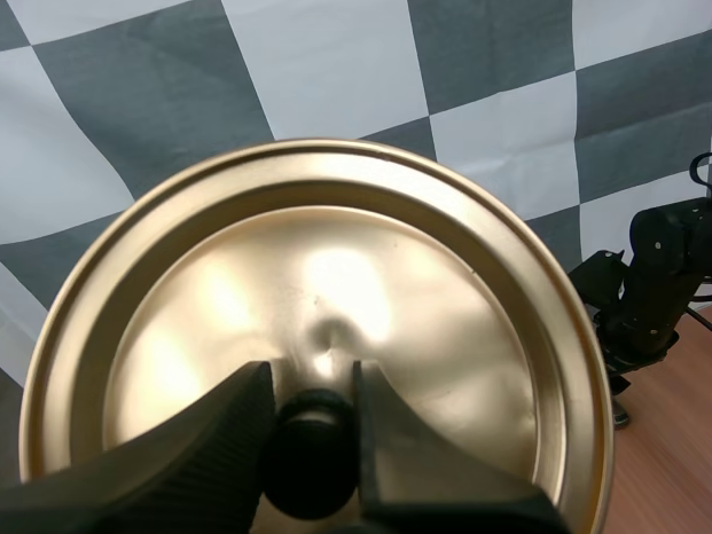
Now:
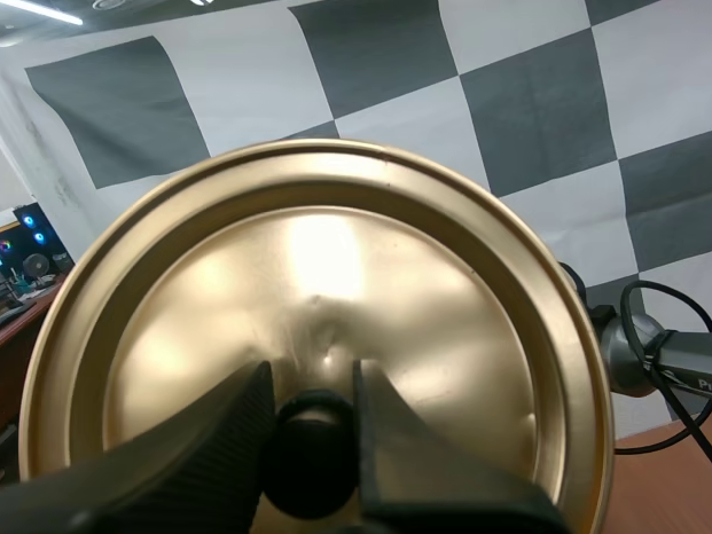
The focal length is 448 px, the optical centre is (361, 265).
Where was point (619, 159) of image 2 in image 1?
[577, 70]
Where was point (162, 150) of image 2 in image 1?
out of view
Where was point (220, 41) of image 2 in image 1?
out of view
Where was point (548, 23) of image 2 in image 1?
out of view
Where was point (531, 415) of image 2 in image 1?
moved
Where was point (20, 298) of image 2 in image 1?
out of view
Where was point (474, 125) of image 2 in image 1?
[409, 14]
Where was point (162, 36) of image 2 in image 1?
out of view
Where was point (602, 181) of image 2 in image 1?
[555, 97]
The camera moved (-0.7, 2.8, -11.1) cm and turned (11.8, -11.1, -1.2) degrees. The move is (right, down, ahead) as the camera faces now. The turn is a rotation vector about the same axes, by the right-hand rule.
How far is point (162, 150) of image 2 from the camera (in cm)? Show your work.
In image 1: out of view, so can't triangulate
Depth by eye ≈ 55.0 cm
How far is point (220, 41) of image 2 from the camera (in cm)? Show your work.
In image 1: out of view, so can't triangulate
Depth by eye ≈ 51.3 cm
